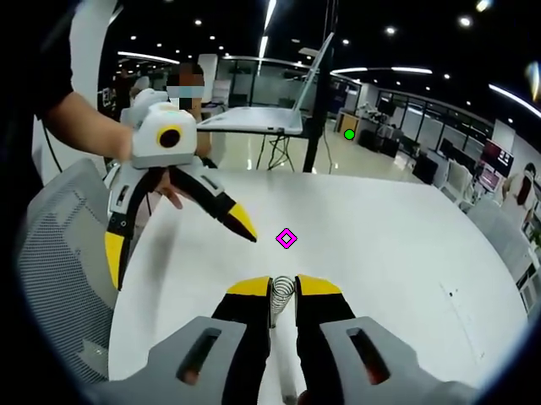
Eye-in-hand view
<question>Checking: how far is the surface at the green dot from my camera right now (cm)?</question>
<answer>450 cm</answer>
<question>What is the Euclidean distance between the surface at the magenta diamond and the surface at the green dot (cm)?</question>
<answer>502 cm</answer>
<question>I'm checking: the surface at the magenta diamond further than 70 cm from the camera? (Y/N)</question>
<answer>N</answer>
